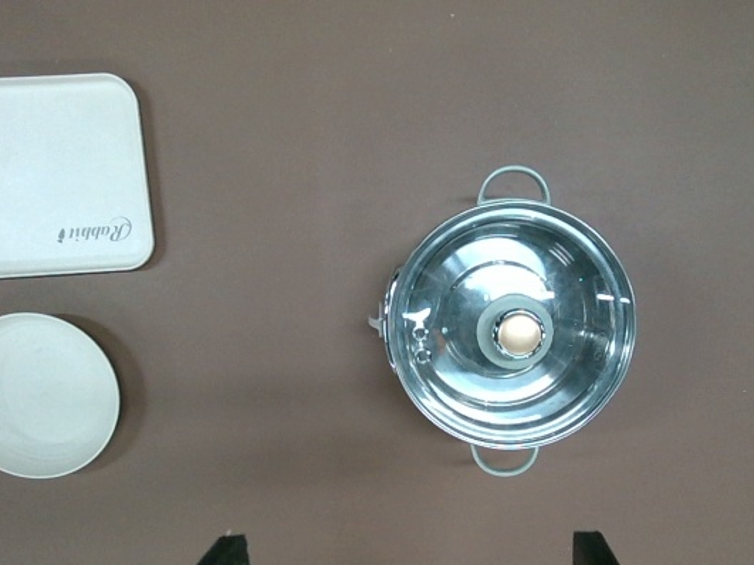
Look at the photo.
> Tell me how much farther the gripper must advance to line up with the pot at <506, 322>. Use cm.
32.1 centimetres from the fingertips.
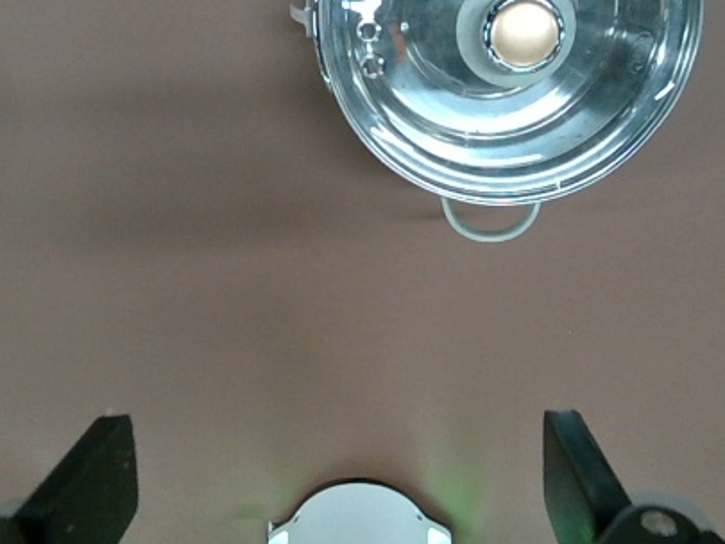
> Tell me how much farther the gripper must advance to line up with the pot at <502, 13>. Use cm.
23.4 centimetres from the fingertips.
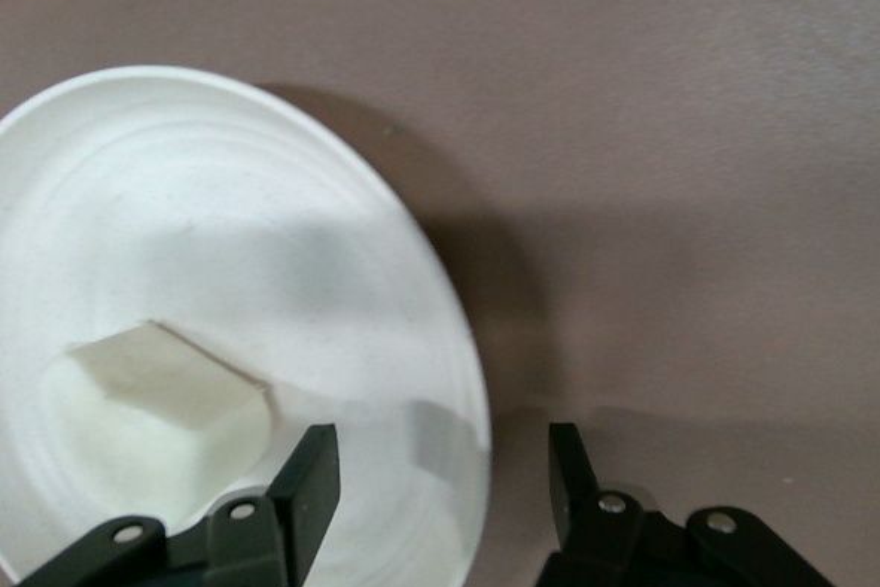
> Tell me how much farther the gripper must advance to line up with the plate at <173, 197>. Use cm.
3.0 centimetres from the fingertips.
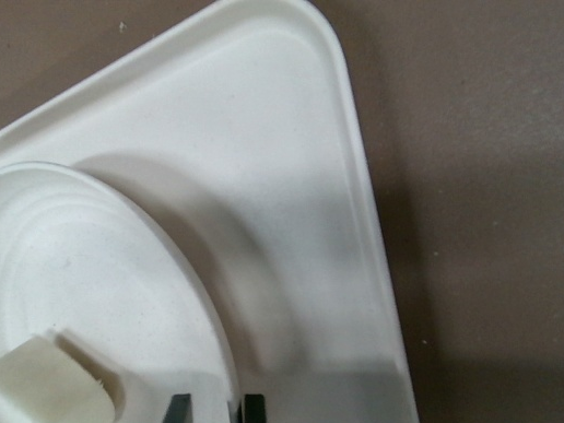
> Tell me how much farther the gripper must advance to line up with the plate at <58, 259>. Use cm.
4.7 centimetres from the fingertips.
